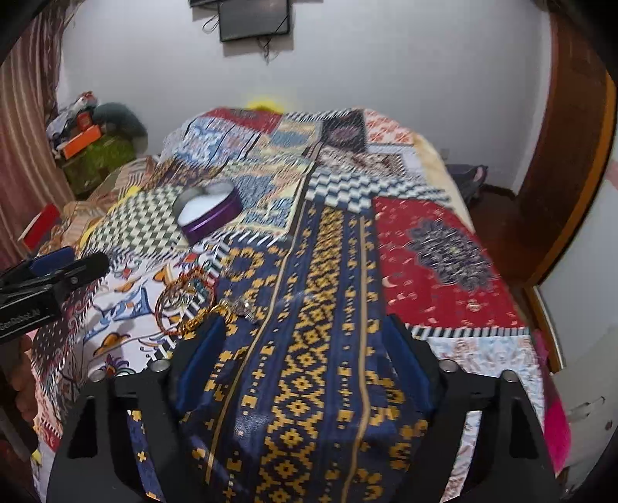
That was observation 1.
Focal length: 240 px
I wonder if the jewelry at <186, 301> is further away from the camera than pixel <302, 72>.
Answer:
No.
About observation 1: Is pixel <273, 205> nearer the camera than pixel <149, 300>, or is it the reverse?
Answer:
pixel <149, 300>
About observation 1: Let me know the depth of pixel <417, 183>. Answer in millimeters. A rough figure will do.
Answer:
338
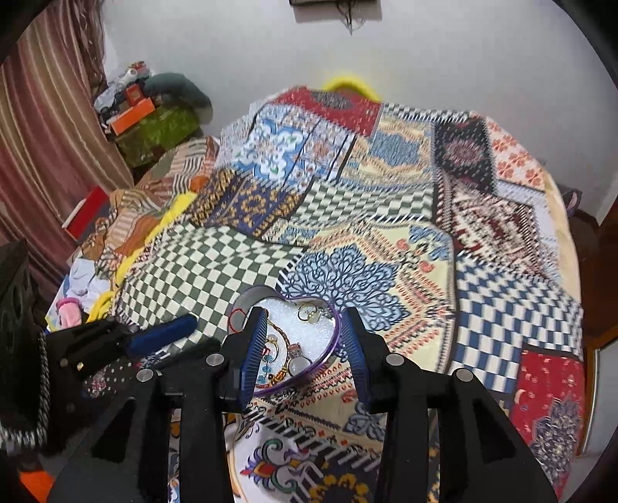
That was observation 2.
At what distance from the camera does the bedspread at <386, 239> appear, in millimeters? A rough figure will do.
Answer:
255
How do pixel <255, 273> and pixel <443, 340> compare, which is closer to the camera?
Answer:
pixel <443, 340>
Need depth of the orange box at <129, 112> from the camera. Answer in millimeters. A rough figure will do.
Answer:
888
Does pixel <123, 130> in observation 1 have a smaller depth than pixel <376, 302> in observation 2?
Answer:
No.
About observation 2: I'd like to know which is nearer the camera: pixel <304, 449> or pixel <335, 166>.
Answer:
pixel <304, 449>
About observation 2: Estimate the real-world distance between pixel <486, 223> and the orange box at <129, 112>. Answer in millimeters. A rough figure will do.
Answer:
1559
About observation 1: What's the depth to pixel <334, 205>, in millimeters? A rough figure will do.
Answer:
284
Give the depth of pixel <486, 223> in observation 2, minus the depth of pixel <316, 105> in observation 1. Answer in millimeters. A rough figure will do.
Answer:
-960
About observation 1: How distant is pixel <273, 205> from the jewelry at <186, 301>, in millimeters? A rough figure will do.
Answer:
146
